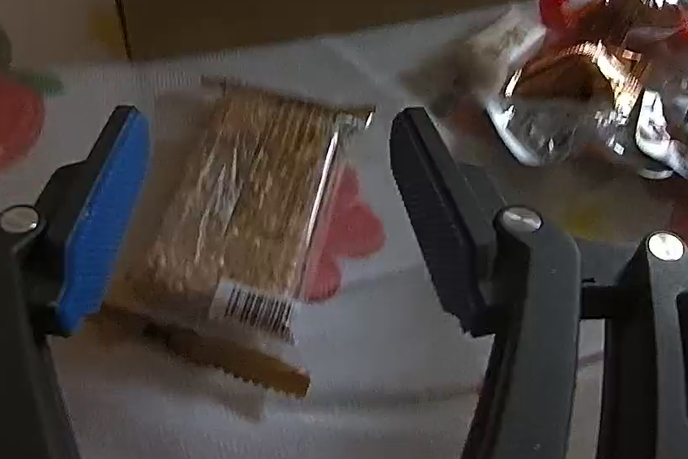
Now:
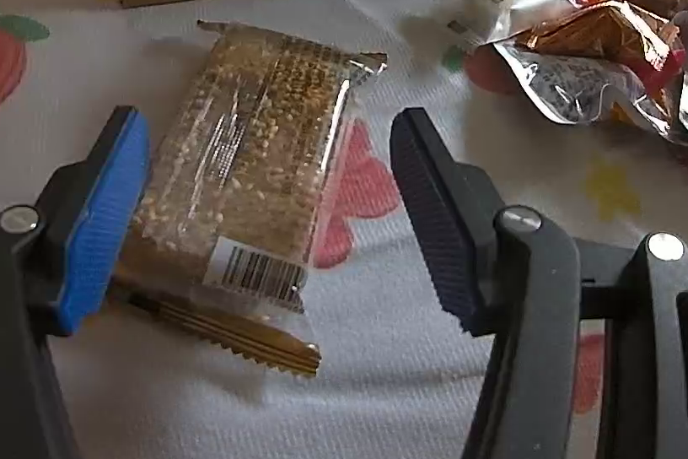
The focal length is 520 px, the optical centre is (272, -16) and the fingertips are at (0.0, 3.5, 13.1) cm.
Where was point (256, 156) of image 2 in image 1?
[253, 206]
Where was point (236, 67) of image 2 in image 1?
[235, 127]
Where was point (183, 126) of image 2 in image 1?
[188, 180]
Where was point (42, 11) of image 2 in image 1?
[57, 66]
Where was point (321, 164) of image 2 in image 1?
[312, 211]
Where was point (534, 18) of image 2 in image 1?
[515, 64]
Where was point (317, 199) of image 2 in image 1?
[308, 243]
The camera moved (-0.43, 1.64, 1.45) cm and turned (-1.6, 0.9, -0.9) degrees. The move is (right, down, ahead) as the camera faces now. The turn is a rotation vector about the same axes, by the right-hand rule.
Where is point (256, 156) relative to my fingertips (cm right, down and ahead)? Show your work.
Same point in image 1: (253, 206)
Lens distortion: too large to triangulate
Depth ≈ 12.3 cm
Right of the camera = (x − centre x) × depth ÷ focal length = (256 − 272) × 12.3 ÷ 520 = -0.4 cm
Down from the camera = (y − centre y) × depth ÷ focal length = (156 − (-16)) × 12.3 ÷ 520 = 4.1 cm
Offset = (right, down, depth) − fingertips = (-0.4, 4.1, 12.3) − (0.0, 3.5, 13.1) = (-0.4, 0.6, -0.8) cm
If I closed now, would that point be between the fingertips? yes
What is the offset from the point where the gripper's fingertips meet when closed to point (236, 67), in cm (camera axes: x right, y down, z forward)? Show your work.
Same point in image 1: (235, 127)
Lens distortion: small
With the camera's turn undone = (235, 127) rotated by (1.6, -0.9, 0.9) degrees = (225, 111)
Shift in y = 111 − 67 = 44 px
Pixels from centre = 111 − (-16) = 127 px
Depth = (focal length × move down − pixels from centre × move ahead) ÷ shift = (520 × 1.64 − 127 × 1.45) ÷ 44 = (852.8 − 184.15) ÷ 44 = 668.65 ÷ 44 = 15.2 cm
Right of the camera = (x − centre x) × depth ÷ focal length = (236 − 272) × 15.2 ÷ 520 = -1.1 cm
Down from the camera = (y − centre y) × depth ÷ focal length = (67 − (-16)) × 15.2 ÷ 520 = 2.4 cm
Offset = (right, down, depth) − fingertips = (-1.1, 2.4, 15.2) − (0.0, 3.5, 13.1) = (-1.1, -1.1, 2.1) cm
If I closed now, would that point be between the fingertips? no
